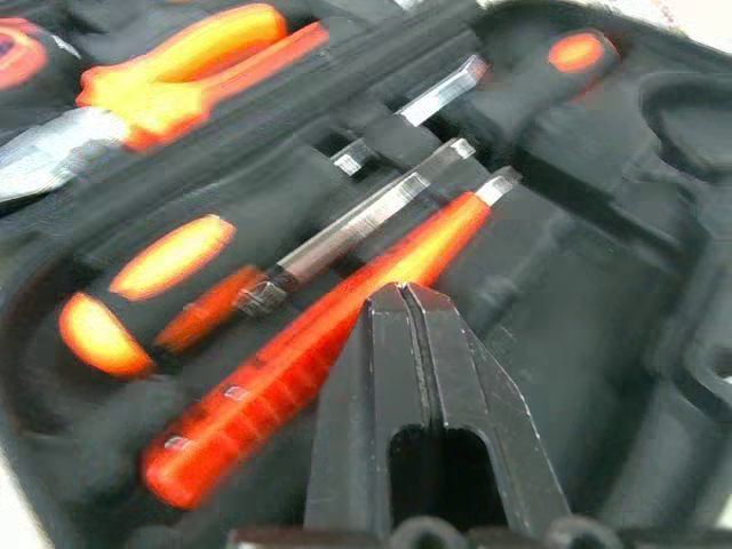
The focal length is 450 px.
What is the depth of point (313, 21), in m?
0.196
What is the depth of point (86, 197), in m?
0.122
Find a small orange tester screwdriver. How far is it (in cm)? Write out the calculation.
Location: (309, 356)
Edges: (155, 493), (474, 192)
Size in the image = √((474 - 155)² + (493 - 192)²) = 439 px
True size ≈ 10.8 cm
Depth = focal length × true size / size in the image = 450 × 10.8 / 439 = 11.1 cm
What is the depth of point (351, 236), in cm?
12.6
